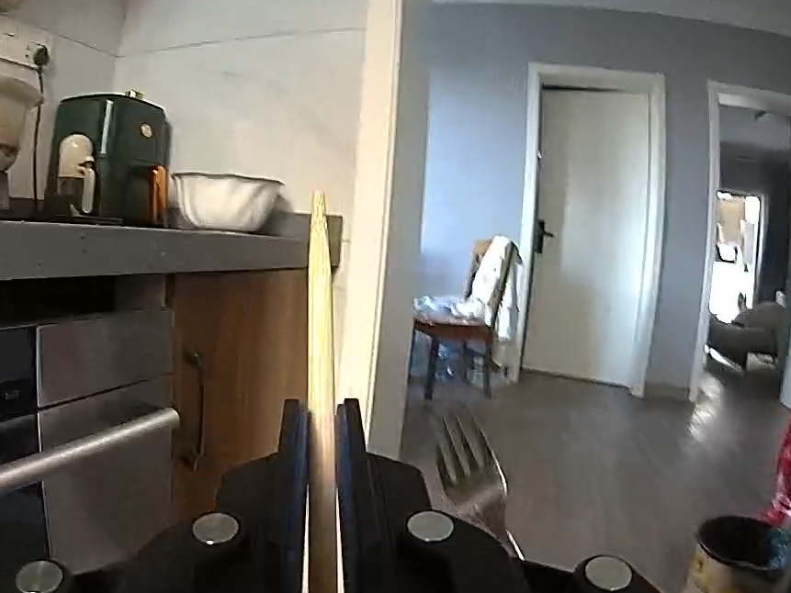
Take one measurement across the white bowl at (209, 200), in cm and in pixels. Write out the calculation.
True size ≈ 17.4 cm
Opposite edges: (172, 198), (274, 206)
Size in pixels = √((274 - 172)² + (206 - 198)²) = 102 px
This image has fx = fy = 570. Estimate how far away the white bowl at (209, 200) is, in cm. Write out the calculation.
Distance from the camera = focal length × true size / size in pixels = 570 × 17.4 / 102 = 97.2 cm
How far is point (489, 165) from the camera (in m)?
3.558
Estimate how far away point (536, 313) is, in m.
3.650
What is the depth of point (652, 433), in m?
2.446
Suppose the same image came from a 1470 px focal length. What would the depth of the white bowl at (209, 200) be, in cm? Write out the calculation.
Distance from the camera = focal length × true size / size in pixels = 1470 × 17.4 / 102 = 250.8 cm
